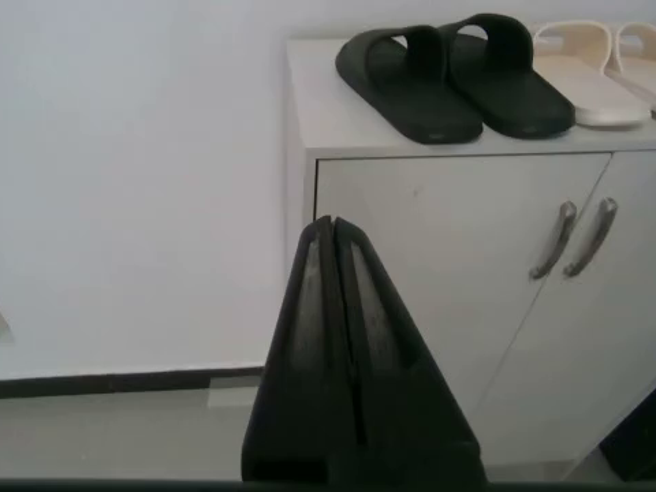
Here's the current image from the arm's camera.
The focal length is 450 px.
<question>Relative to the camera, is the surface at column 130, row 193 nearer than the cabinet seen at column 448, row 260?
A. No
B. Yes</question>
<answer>A</answer>
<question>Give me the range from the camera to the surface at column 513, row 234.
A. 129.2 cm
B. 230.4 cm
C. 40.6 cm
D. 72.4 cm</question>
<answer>C</answer>
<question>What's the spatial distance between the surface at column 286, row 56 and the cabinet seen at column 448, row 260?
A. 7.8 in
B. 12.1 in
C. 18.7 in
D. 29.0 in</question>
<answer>B</answer>
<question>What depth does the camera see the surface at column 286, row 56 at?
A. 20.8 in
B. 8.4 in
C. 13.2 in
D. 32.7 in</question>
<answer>A</answer>
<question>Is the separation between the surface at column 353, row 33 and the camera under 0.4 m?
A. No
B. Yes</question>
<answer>A</answer>
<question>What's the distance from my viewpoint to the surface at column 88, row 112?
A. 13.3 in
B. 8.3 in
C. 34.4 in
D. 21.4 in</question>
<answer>D</answer>
